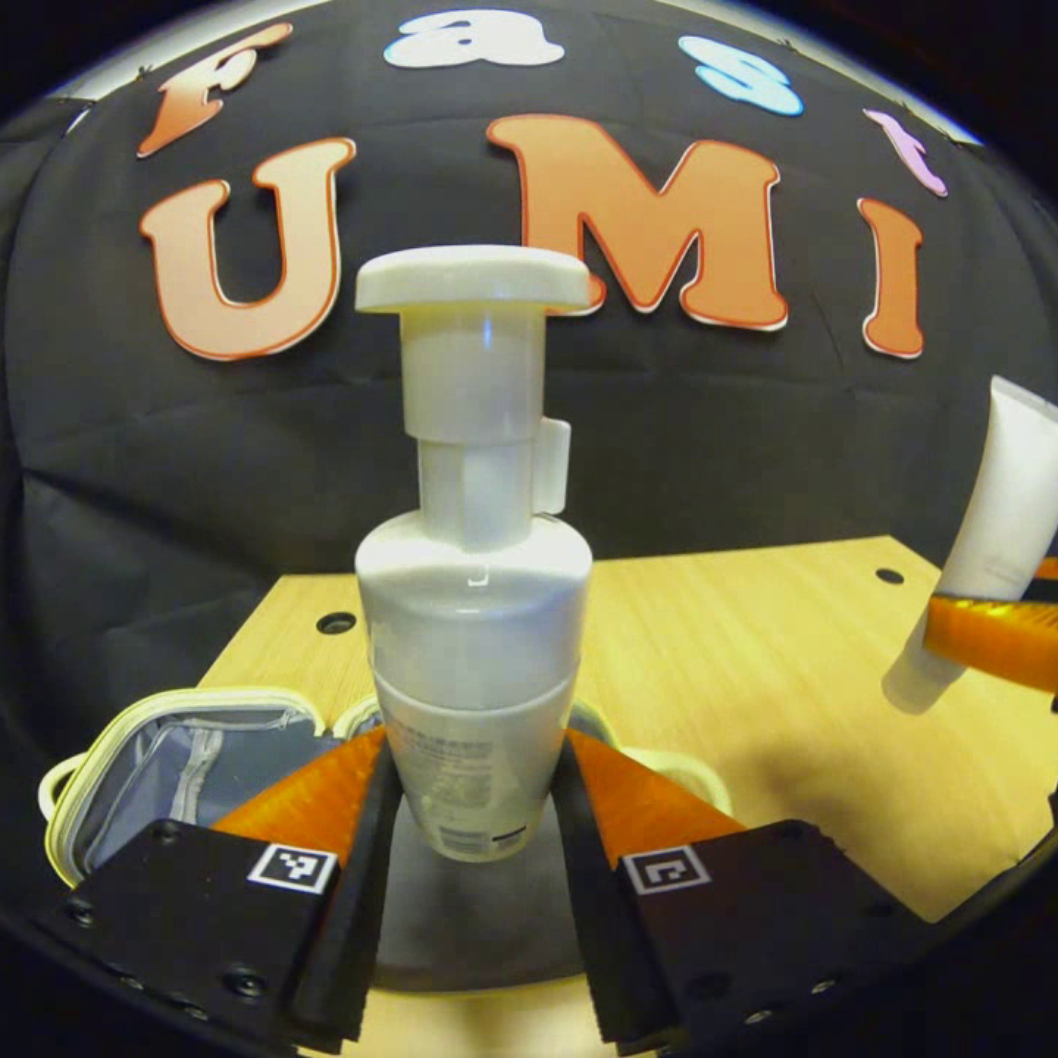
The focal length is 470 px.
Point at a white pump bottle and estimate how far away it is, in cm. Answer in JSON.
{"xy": [475, 563], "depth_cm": 8.4}
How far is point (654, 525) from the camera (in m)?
0.660
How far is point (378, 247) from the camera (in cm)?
41.7
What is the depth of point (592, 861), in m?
0.070
